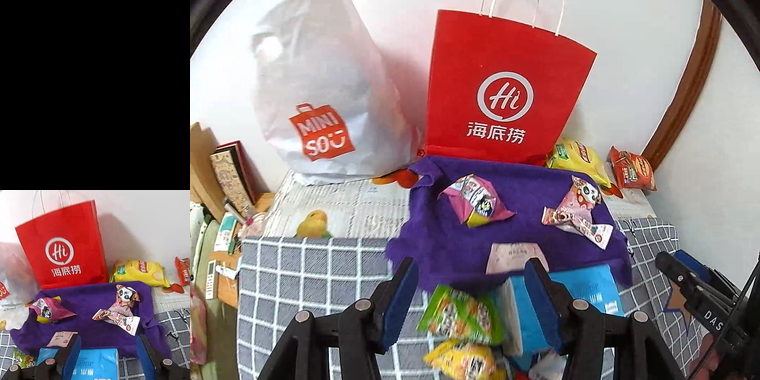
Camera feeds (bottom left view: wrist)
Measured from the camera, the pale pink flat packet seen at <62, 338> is 252 mm away.
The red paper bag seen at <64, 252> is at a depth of 339 mm.
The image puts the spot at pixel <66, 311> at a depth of 329 mm.
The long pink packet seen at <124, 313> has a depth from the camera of 283 mm.
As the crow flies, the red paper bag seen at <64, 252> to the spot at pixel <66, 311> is 158 mm.
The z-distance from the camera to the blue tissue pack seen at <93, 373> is 163 mm.
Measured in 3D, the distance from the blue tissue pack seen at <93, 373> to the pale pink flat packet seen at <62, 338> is 113 mm.
